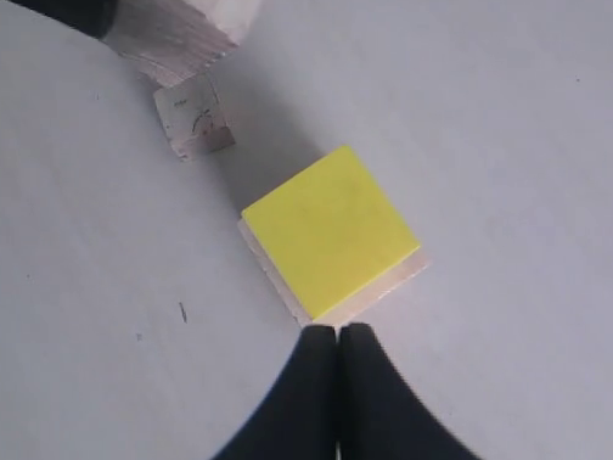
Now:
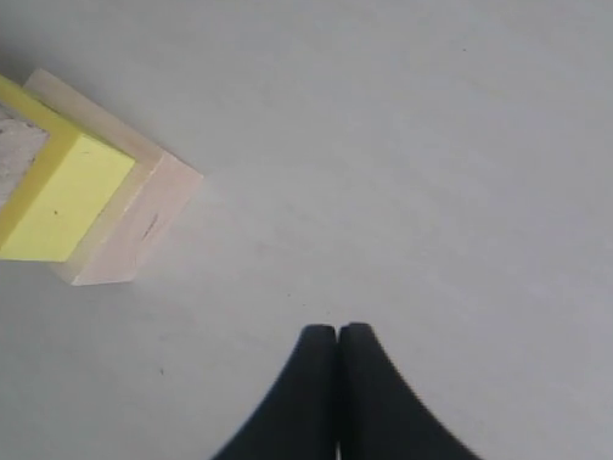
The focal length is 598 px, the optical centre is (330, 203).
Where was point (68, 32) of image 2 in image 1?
[340, 106]
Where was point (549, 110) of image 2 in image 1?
out of view
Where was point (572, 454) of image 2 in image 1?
out of view
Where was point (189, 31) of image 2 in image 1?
[442, 144]
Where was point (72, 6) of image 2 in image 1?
[351, 86]
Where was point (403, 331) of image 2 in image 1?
out of view
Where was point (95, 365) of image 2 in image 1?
[257, 403]
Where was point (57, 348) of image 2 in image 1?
[231, 374]
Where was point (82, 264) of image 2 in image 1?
hidden
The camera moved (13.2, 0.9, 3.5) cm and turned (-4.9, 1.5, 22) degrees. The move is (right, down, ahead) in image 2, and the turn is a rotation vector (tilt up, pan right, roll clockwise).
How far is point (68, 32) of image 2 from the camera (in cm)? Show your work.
In image 1: (340, 106)
Lens distortion: small
Without the rotation = (340, 106) rotated by (4.9, -1.5, -22) degrees = (277, 60)
Shift in x = 277 - 68 = 209 px
Pixels from centre = 277 - 330 = -53 px
Depth = (focal length · move right - pixels from centre · move ahead) / shift = (598 · 13.2 - (-53) · 3.5) / 209 = (7893.6 - (-185.5)) / 209 = 8079.1 / 209 = 38.7 cm
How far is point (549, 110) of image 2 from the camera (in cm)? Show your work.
In image 1: out of view, so can't triangulate
Estimated depth ≈ 37.6 cm
